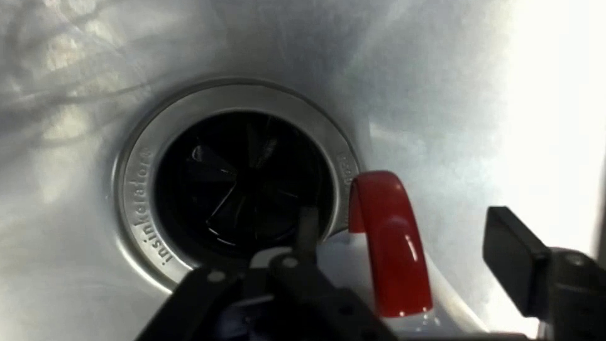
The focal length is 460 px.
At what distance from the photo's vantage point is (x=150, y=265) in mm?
229

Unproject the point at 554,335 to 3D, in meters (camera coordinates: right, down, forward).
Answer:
(0.047, 0.031, 0.085)

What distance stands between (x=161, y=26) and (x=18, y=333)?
17.3 centimetres

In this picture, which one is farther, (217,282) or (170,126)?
(170,126)

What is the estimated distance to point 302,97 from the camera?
20.7cm

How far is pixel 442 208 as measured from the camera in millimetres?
227

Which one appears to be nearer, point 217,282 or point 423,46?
point 217,282

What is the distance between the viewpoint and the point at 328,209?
223 millimetres

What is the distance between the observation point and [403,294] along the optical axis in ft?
0.436

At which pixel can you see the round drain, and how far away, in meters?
(246, 182), 0.226 meters

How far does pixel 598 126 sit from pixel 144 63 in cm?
21.0

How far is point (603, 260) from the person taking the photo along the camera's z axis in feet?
0.794

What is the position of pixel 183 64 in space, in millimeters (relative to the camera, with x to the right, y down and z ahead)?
(-51, -45, 199)

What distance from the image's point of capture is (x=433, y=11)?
0.196 m

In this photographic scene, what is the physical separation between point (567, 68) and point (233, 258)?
7.17 inches

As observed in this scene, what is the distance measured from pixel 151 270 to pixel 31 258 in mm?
56

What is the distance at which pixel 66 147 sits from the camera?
0.209 meters
